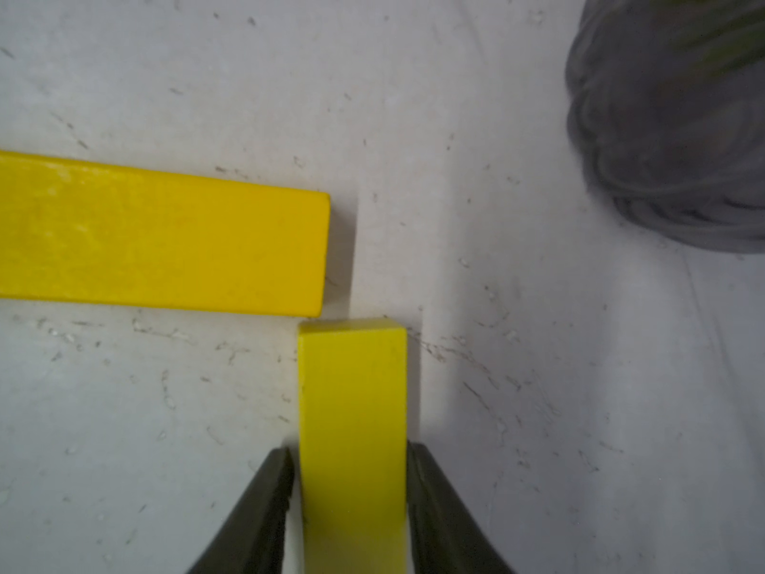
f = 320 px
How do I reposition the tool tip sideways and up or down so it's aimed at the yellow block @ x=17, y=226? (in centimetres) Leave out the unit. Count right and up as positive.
-7.1, +6.7
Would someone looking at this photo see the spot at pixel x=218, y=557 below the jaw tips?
yes
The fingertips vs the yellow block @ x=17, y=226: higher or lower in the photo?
lower
